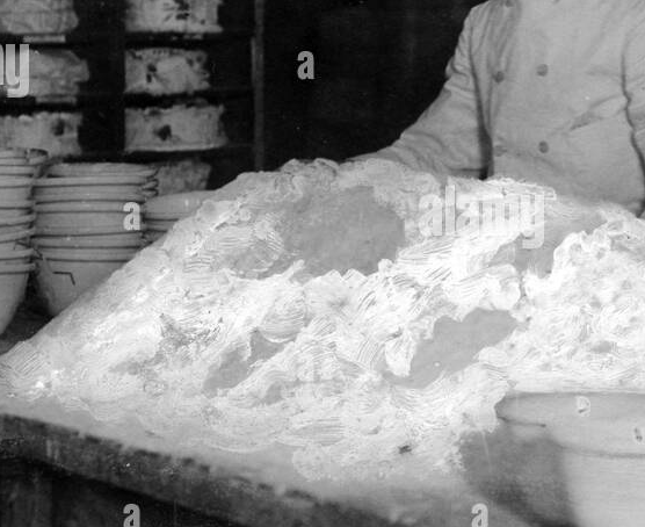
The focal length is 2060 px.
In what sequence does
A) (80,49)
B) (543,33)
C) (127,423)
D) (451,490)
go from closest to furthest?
(451,490)
(127,423)
(543,33)
(80,49)

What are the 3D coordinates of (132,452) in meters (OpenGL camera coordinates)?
(-0.23, -0.23, -2.53)

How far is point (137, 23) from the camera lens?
7.46 meters

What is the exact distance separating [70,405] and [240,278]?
0.29m

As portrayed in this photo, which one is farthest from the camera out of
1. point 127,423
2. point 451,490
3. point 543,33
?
point 543,33

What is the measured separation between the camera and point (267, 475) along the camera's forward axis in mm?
2347

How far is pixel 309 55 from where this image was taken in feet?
25.4

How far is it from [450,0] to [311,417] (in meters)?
4.60

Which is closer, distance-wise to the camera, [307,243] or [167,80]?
[307,243]

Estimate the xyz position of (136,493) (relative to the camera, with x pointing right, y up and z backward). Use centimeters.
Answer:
(-24, -29, -264)

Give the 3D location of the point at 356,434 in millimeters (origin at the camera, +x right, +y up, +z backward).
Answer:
(40, -200, -2410)

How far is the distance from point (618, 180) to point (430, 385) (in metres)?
1.59

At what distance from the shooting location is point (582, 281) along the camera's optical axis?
2522 millimetres

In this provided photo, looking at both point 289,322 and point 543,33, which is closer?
point 289,322

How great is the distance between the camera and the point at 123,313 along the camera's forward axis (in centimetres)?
289

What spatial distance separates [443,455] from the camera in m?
2.35

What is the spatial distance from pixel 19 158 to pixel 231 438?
1.24 metres

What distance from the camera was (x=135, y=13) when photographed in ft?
24.5

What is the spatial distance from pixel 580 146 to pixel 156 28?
3724 mm

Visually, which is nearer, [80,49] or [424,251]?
[424,251]

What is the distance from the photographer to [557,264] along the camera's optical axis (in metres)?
2.54

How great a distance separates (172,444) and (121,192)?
3.73 ft

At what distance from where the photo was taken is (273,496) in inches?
90.3
